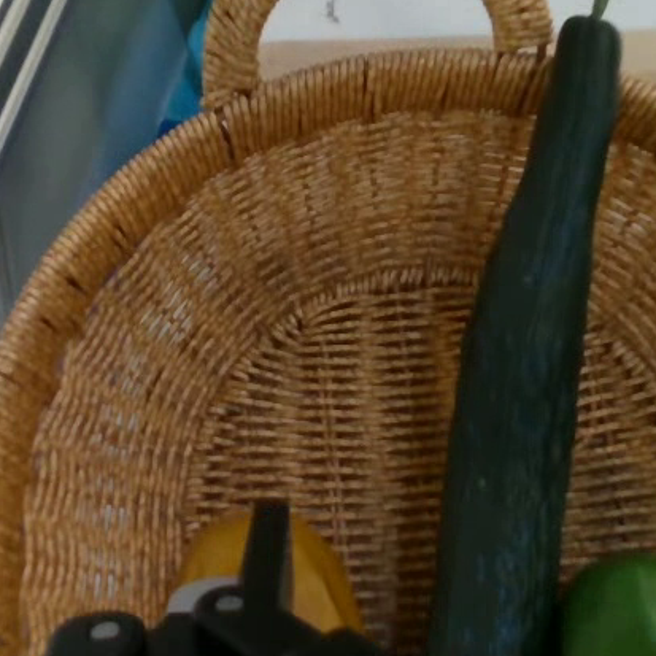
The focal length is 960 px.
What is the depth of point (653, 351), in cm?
32.3
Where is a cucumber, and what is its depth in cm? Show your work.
Pixel: (517, 397)
Opposite edges: (463, 345), (582, 360)
Apparent span = √((582 - 463)² + (360 - 345)²) = 120 px
Real span ≈ 3.3 cm
Depth = focal length · real span / apparent span = 960 · 3.3 / 120 = 26.4 cm
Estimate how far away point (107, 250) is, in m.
0.300
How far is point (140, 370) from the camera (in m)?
0.323
